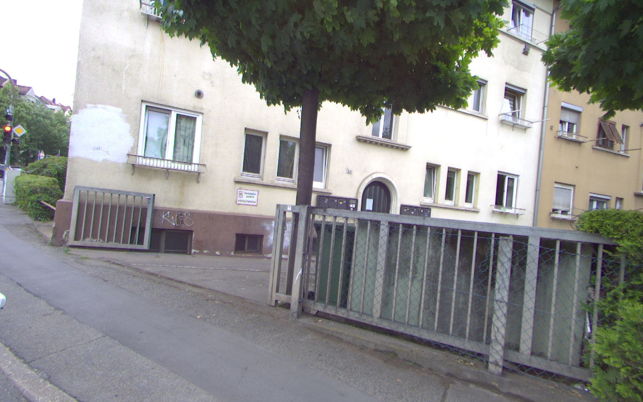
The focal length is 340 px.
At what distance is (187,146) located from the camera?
7617 millimetres

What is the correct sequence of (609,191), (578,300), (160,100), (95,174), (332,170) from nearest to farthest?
(578,300), (95,174), (160,100), (332,170), (609,191)

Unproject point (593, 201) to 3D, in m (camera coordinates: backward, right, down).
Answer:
(-13.83, 11.16, 0.02)

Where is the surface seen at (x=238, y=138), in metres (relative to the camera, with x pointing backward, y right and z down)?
(-7.94, -1.92, -1.40)

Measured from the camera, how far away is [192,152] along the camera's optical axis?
7627 millimetres

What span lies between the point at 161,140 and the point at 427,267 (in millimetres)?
6469

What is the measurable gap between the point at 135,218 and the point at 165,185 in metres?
0.88

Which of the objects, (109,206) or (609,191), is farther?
(609,191)

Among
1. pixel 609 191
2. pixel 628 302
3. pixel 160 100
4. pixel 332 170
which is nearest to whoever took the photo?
pixel 628 302

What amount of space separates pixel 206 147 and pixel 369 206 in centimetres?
455

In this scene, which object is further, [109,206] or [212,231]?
[212,231]

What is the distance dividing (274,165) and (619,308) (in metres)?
6.89

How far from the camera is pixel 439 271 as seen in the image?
3.27 meters

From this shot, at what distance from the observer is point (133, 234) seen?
7.22m

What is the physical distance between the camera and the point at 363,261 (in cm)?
366

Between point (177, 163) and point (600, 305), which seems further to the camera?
point (177, 163)

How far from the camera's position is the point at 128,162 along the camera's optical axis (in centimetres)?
700

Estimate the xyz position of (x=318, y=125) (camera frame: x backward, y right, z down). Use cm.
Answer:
(-432, -4, -91)

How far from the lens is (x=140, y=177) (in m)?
7.12

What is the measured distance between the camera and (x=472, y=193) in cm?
1139

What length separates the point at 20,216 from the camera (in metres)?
8.95

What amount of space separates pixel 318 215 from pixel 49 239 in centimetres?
568

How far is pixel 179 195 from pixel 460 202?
8.25 metres
